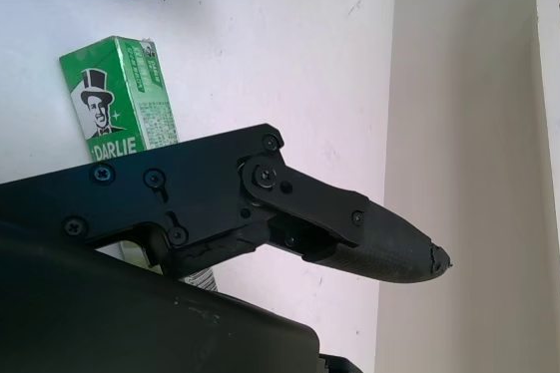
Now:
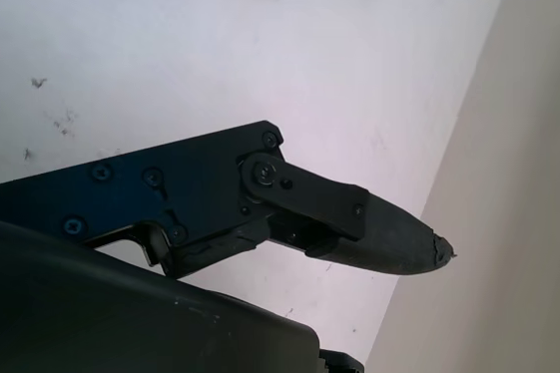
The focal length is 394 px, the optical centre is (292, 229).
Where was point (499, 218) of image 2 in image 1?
[451, 199]
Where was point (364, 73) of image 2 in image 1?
[304, 101]
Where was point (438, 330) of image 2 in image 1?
[429, 314]
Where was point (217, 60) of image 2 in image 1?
[184, 124]
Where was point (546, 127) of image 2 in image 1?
[465, 109]
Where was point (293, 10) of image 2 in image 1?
[235, 62]
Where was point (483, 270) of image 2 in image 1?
[451, 248]
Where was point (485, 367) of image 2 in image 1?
[480, 335]
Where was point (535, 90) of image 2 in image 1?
[446, 80]
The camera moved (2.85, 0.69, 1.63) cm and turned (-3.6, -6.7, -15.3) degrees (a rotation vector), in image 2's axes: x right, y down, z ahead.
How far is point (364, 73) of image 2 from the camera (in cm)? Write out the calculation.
In image 1: (304, 101)
Lens distortion: small
Without the rotation = (304, 101) rotated by (3.6, 6.7, 15.3) degrees = (389, 85)
Shift in x = 389 - 364 = 25 px
Pixels from centre = 389 - 292 = 97 px
Depth = (focal length * move right - pixels from centre * move ahead) / shift = (394 * 2.85 - 97 * 1.63) / 25 = (1122.9 - 158.11) / 25 = 964.79 / 25 = 38.6 cm
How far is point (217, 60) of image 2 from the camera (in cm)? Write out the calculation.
In image 1: (184, 124)
Lens distortion: small
Without the rotation = (184, 124) rotated by (3.6, 6.7, 15.3) degrees = (264, 81)
Shift in x = 264 - 217 = 47 px
Pixels from centre = 264 - 292 = -28 px
Depth = (focal length * move right - pixels from centre * move ahead) / shift = (394 * 2.85 - (-28) * 1.63) / 47 = (1122.9 - (-45.64)) / 47 = 1168.54 / 47 = 24.9 cm
